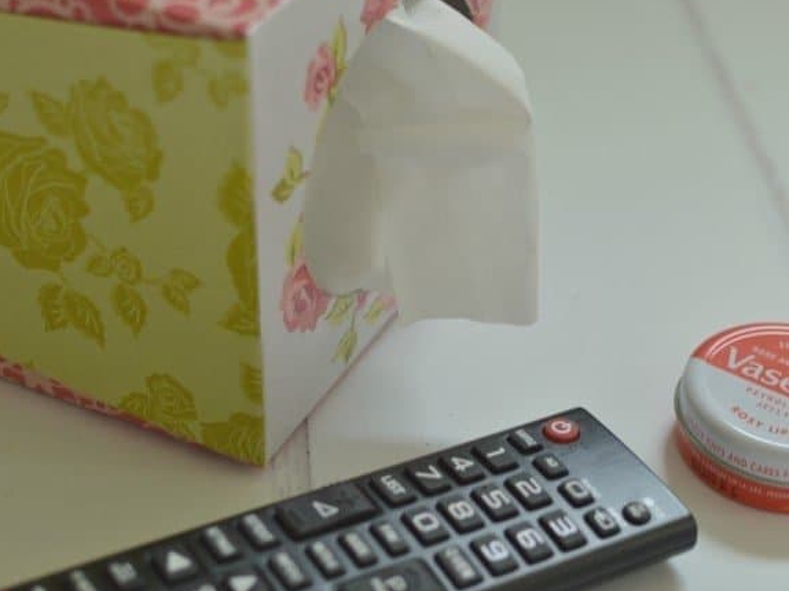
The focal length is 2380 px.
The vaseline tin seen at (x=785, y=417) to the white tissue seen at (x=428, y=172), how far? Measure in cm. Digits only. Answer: 9.8
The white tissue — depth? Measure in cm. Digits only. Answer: 54.3
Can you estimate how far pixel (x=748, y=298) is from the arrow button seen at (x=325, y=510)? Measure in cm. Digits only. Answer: 14.6
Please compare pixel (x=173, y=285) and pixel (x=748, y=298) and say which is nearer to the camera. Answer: pixel (x=173, y=285)
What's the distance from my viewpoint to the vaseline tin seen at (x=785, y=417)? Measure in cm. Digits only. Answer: 53.1
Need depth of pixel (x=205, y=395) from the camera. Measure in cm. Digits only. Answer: 52.4
